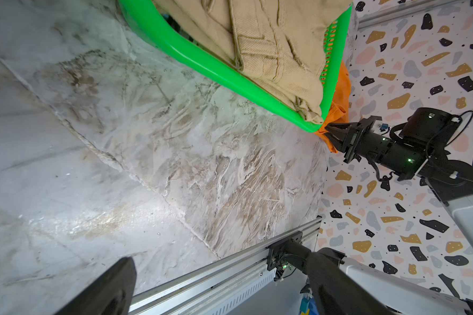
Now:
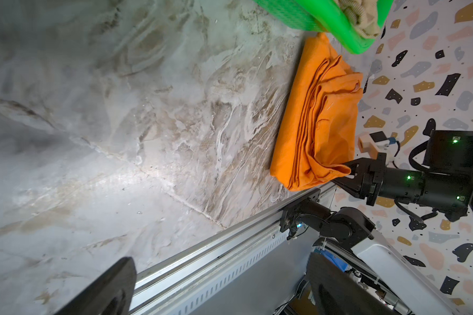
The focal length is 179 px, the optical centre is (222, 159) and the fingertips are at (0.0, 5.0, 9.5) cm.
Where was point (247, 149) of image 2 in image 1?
[240, 191]
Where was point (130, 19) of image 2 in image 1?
[175, 109]
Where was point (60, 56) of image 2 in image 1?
[136, 129]
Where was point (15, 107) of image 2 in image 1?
[107, 156]
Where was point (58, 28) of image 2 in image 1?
[139, 115]
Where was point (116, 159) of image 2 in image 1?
[152, 191]
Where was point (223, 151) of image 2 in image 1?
[222, 191]
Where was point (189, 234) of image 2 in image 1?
[191, 259]
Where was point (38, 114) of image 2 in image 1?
[117, 160]
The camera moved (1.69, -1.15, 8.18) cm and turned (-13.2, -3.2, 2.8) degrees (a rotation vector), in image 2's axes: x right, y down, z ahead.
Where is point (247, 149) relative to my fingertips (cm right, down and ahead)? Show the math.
Match in image 1: (240, 191)
Lens distortion: small
With the camera's turn undone = (240, 191) rotated by (13.2, 3.2, -2.8) degrees = (250, 148)
Disparity in x = 250 - 247 = 3 px, too small to triangulate
Depth by eye ≈ 27.7 cm
Right of the camera ≈ 4.0 cm
Down from the camera ≈ -1.3 cm
From the fingertips = (right, down, depth) - fingertips = (4.0, -1.3, 27.7) - (0.0, 5.0, 9.5) = (4.0, -6.3, 18.2) cm
Would the fingertips close on that exact spot? no
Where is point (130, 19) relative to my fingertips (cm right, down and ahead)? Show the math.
Match in image 1: (175, 109)
Lens distortion: small
With the camera's turn undone = (175, 109) rotated by (13.2, 3.2, -2.8) degrees = (178, 64)
Disparity in x = 178 - 130 = 48 px
Pixels from centre = 178 - 222 = -44 px
Depth = (focal length · move right - pixels from centre · move ahead) / disparity = (179 · 1.69 - (-44) · 8.18) / 48 = (302.51 - (-359.92)) / 48 = 662.43 / 48 = 13.8 cm
Right of the camera ≈ -7.1 cm
Down from the camera ≈ -10.2 cm
From the fingertips = (right, down, depth) - fingertips = (-7.1, -10.2, 13.8) - (0.0, 5.0, 9.5) = (-7.1, -15.2, 4.3) cm
Would the fingertips close on that exact spot? no
